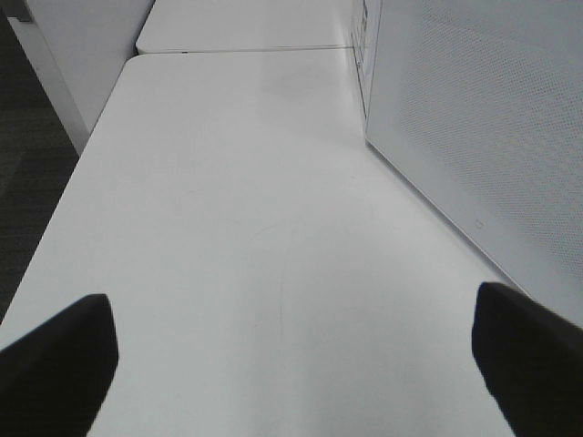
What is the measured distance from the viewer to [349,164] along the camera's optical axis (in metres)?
0.514

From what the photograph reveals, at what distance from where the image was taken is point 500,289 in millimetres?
111

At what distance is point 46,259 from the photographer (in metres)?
0.444

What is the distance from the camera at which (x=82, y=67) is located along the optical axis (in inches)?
21.70

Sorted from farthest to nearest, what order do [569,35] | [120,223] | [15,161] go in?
[15,161] → [120,223] → [569,35]

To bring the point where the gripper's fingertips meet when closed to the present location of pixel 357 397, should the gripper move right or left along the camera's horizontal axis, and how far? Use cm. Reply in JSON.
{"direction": "right", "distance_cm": 5.1}

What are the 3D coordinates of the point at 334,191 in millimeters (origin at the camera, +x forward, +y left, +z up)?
(485, -49, 8)

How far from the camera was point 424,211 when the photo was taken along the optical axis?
46.1 cm

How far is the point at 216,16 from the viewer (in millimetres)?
770

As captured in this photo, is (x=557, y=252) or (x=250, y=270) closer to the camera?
(x=557, y=252)

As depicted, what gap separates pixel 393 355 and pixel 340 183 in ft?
0.643

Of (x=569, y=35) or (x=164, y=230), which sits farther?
(x=164, y=230)

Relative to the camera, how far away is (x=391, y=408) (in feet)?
1.095

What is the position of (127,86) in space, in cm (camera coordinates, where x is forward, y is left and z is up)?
(64.1, 22.9, 15.8)

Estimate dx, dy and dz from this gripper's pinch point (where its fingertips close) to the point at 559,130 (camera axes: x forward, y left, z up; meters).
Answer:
(0.176, -0.176, 0.076)

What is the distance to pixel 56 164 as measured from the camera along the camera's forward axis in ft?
5.205

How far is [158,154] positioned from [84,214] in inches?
4.33

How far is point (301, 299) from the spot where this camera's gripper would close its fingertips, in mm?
284

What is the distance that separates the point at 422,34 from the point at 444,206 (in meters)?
0.163

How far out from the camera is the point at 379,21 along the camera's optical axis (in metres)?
0.430

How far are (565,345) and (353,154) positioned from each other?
0.446 meters

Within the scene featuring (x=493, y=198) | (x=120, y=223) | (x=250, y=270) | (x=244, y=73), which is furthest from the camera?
(x=244, y=73)

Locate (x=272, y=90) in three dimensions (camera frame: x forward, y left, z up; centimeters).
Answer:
(61.8, 2.3, 14.9)

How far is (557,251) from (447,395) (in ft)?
0.440

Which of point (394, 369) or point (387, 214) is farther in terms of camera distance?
point (387, 214)

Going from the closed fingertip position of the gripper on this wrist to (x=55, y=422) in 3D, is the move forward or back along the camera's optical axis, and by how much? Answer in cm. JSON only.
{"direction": "back", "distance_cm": 2.8}

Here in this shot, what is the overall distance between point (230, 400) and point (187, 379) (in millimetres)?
40
